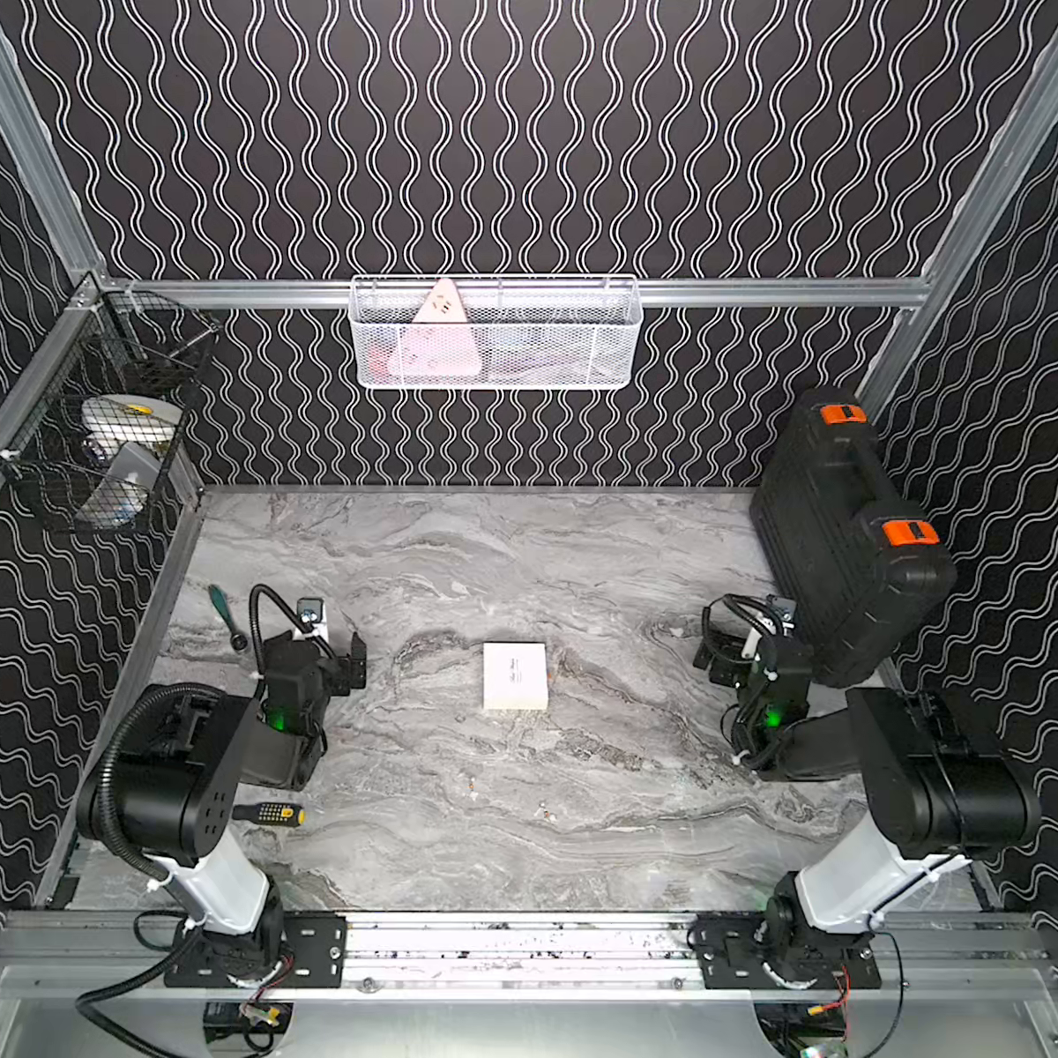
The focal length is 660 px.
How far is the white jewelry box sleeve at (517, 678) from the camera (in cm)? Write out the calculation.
True size ≈ 9.8 cm
Endpoints: (517, 644), (517, 711)
Apparent size = 711 - 644 = 67 px
Depth = focal length × true size / apparent size = 660 × 9.8 / 67 = 96.5 cm
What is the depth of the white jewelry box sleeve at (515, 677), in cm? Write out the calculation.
True size ≈ 9.3 cm
Endpoints: (483, 677), (547, 677)
Apparent size = 547 - 483 = 64 px
Depth = focal length × true size / apparent size = 660 × 9.3 / 64 = 95.9 cm
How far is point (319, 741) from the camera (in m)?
0.764
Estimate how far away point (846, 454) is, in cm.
91.3
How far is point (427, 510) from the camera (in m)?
1.205
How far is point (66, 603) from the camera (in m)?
0.900
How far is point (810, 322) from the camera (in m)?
1.012
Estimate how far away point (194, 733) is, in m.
0.549
